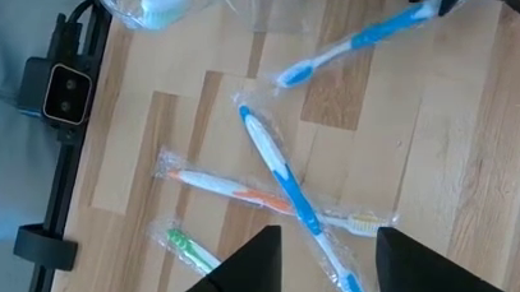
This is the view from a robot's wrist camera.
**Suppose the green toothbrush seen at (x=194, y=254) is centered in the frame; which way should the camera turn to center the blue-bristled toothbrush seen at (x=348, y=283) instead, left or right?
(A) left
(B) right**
(B) right

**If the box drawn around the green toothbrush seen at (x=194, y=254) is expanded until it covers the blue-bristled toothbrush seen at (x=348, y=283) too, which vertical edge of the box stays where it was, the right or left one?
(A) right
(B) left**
(B) left

